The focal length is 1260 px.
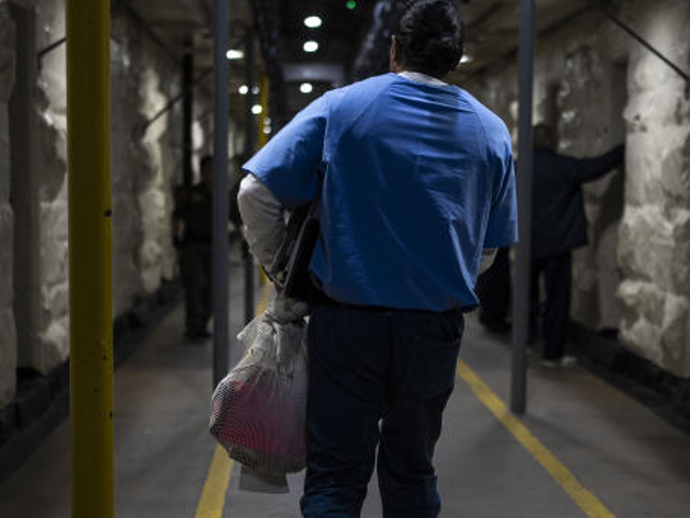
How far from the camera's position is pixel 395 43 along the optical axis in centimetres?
378

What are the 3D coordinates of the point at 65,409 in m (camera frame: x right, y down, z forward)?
(-1.77, 0.96, 8.09)

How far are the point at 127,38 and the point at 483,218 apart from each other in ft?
28.4

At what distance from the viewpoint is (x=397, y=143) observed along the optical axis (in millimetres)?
3512

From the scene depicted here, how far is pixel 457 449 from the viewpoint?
6992mm

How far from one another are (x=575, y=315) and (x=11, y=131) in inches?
219

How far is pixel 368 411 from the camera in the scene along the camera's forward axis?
11.5 ft

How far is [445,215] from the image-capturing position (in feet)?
11.6

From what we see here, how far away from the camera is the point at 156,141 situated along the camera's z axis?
45.5 feet

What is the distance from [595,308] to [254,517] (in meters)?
5.92

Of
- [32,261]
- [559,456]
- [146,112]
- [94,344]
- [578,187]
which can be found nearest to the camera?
[94,344]

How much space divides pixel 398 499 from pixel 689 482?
3.03 meters

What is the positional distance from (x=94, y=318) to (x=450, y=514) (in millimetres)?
3042

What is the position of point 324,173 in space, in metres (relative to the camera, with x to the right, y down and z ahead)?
(-0.06, -0.24, 3.56)

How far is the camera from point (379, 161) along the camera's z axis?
350cm

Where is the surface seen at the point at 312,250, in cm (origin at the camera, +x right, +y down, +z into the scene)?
(-9, -2, 361)

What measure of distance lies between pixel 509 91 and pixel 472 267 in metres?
12.1

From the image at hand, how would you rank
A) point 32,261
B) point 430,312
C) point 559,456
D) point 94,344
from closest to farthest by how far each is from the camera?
1. point 94,344
2. point 430,312
3. point 559,456
4. point 32,261

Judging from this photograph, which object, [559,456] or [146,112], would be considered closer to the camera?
[559,456]

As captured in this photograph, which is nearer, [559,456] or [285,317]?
[285,317]

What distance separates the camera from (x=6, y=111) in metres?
7.26

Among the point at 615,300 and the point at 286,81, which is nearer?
the point at 615,300

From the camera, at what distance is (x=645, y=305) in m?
9.12
